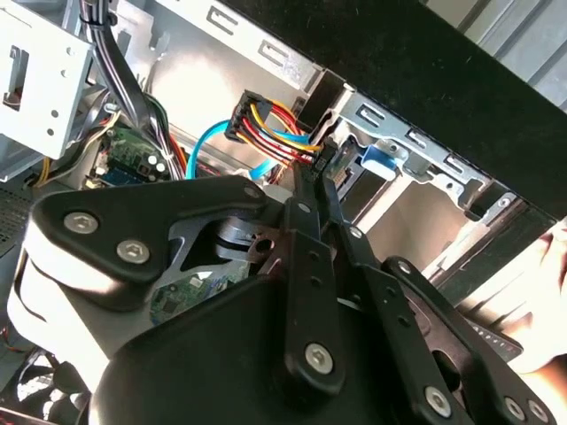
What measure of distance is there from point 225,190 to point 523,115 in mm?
122

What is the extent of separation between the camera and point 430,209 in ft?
0.802

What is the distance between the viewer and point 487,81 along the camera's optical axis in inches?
5.21

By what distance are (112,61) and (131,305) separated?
156 millimetres

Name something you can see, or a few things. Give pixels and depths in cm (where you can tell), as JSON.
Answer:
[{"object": "light-blue data cable", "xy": [197, 142]}, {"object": "black connector", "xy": [239, 114], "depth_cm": 16.2}]

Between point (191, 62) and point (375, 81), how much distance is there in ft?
0.702

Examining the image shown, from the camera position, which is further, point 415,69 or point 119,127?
point 119,127

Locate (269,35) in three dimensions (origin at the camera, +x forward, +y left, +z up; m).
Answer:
(0.130, 0.005, 0.065)

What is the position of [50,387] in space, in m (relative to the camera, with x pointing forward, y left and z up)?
(0.333, 0.222, -0.170)

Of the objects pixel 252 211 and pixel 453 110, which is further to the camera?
pixel 453 110

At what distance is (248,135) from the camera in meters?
0.166

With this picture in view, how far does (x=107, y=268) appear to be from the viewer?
0.220 ft

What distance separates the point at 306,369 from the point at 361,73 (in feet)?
0.363

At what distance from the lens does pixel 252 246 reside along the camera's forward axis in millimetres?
119

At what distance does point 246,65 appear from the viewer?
29.9 centimetres

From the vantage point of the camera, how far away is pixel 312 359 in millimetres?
63

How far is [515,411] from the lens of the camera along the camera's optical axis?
0.253 feet

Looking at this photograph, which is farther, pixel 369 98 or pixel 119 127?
pixel 119 127
